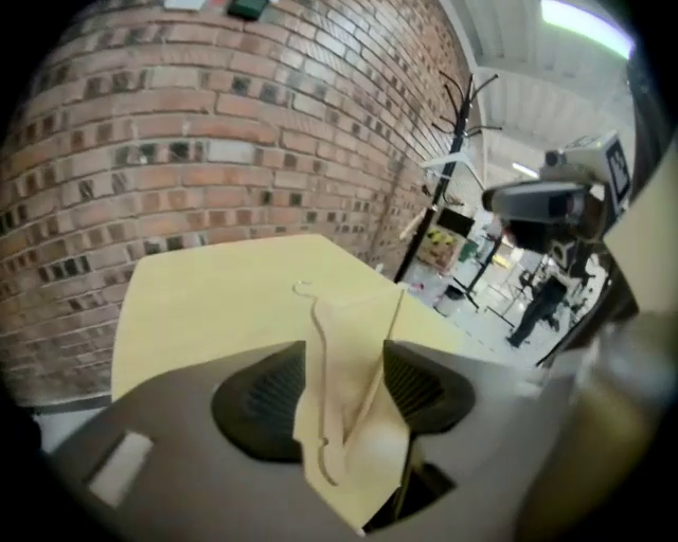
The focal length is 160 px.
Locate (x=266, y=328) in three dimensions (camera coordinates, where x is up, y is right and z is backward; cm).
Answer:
(-9.9, -12.0, -23.3)

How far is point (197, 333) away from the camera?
181 mm

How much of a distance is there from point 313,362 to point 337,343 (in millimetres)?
53

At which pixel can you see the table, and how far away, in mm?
[200, 295], 239 mm

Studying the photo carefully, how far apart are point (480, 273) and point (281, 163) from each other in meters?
2.545

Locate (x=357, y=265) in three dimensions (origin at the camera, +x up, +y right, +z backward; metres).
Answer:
(0.007, 0.051, -0.503)

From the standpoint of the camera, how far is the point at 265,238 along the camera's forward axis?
501 millimetres

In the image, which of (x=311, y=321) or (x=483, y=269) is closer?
(x=311, y=321)

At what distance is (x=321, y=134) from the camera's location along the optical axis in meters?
0.426

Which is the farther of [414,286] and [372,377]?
[414,286]

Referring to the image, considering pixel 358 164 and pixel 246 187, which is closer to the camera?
pixel 246 187

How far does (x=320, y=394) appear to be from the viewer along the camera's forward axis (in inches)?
6.74

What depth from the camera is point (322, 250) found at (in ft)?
1.748

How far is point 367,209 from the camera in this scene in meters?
0.781

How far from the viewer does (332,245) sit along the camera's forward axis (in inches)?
23.37

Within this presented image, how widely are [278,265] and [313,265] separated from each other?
9.5 cm

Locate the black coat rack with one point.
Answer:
[460, 126]

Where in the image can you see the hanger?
(326, 364)

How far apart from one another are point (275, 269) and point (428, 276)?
153.6cm

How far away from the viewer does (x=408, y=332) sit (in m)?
0.302
